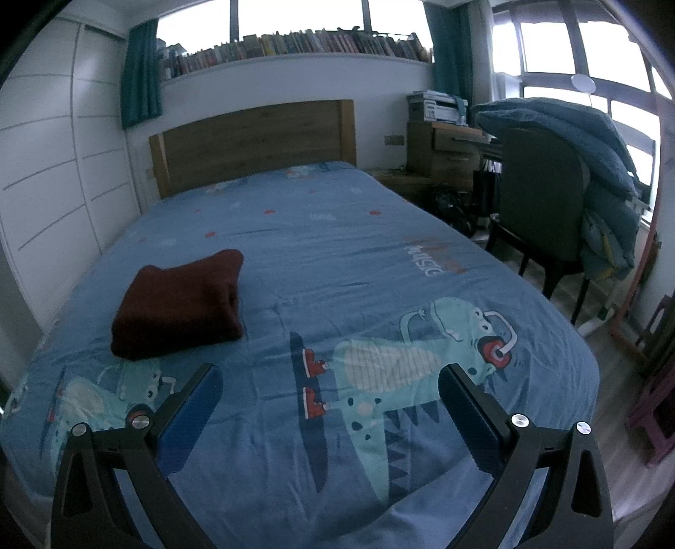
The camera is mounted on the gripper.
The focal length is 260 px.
* **point x=552, y=248 distance from viewpoint (m):** 0.67
* **point x=544, y=199 distance from viewpoint (m):** 0.64
* **point x=364, y=142 distance from viewpoint (m):** 1.80
* **point x=360, y=482 distance from viewpoint (m):** 0.21
* **point x=529, y=234 distance from viewpoint (m):** 0.77
